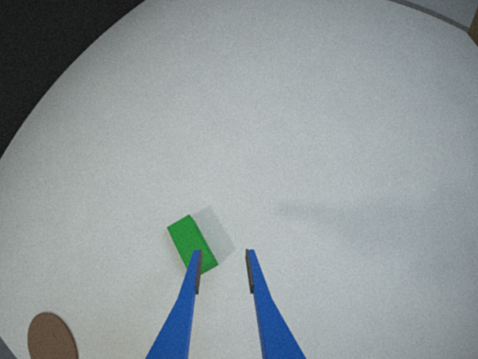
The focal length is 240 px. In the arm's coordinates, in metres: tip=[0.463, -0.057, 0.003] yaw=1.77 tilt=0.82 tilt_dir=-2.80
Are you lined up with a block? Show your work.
Block: at (190, 242)
Where the gripper would land if lowered straight down: (235, 267)
Error right in the picture ≈ -0.037 m
Error up in the picture ≈ 0.021 m
Picture right, in the arm's axes = (cos(yaw), sin(yaw)) = (cos(1.77), sin(1.77)) = (-0.198, 0.980)
Picture up, in the arm's axes = (-sin(yaw), cos(yaw)) = (-0.980, -0.198)
Move = error right × picture right + error up × picture up = -0.037 × (-0.198, 0.980) + 0.021 × (-0.980, -0.198) = (-0.013, -0.040) m
Goal = tip + move = (0.463, -0.057) + (-0.013, -0.040) = (0.450, -0.097) m
Length of the move = √((-0.013)² + (-0.040)²) = 0.042 m
Lined up (within 0.02 m)? 0.042 ≥ 0.02, so no
